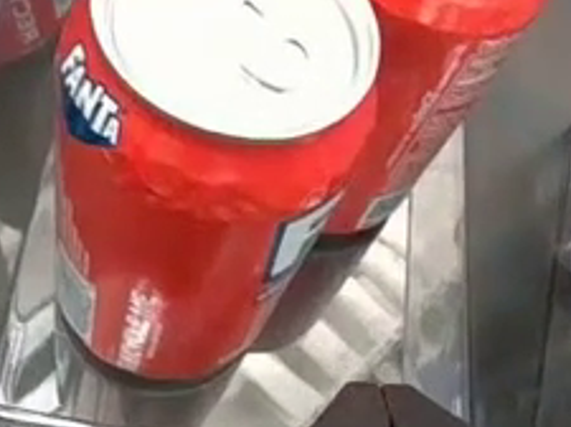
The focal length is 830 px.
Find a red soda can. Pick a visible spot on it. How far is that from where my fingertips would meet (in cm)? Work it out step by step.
Where the fingertips would meet: at (379, 423), depth: about 11.0 cm
Red soda can: at (219, 52), depth: about 14.1 cm
Forward = object depth - fingertip depth = 14.1 - 11.0 = 3.1 cm
Right of the fingertips: about -2.4 cm
Down from the fingertips: about -5.8 cm
Distance = sqrt(forward^2 + right^2 + down^2) = sqrt(3.1^2 + (-2.4)^2 + (-5.8)^2) = 7.0 cm
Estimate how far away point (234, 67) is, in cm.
14.1
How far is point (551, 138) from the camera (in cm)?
32.9
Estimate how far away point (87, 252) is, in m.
0.174
